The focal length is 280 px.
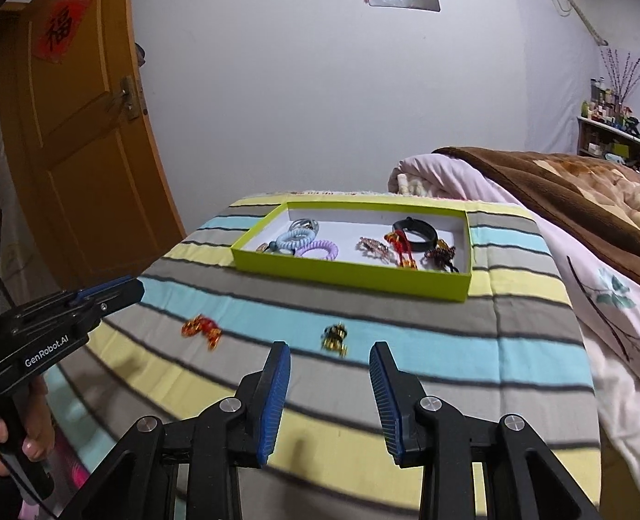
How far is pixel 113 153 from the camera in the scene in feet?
2.852

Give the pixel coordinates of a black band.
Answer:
(415, 234)

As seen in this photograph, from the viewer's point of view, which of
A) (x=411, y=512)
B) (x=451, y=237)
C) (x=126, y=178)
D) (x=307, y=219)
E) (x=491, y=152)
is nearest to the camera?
(x=411, y=512)

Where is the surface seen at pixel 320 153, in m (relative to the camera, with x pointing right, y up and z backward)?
(-0.001, 0.529, -1.343)

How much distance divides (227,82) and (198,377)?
131.5 centimetres

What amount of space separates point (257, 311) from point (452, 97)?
5.069ft

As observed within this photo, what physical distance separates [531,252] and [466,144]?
4.581 ft

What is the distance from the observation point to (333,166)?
4.558 feet

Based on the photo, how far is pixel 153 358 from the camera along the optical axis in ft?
0.824

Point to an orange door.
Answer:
(75,153)

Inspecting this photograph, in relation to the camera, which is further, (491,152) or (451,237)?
(491,152)

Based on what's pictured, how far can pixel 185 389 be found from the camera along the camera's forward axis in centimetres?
21.5

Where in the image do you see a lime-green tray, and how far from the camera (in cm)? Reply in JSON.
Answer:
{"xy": [353, 275], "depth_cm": 28.9}

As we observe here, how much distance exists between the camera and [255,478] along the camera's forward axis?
14.5 centimetres

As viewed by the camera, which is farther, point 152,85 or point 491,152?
point 152,85

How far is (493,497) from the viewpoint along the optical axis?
0.148 feet

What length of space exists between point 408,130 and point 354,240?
1219 millimetres

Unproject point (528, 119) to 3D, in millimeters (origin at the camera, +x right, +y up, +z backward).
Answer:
(1342, 953, -1313)

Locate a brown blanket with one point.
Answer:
[609,205]

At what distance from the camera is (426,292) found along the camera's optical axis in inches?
10.40

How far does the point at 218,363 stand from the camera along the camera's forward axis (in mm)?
239

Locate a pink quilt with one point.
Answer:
[607, 338]
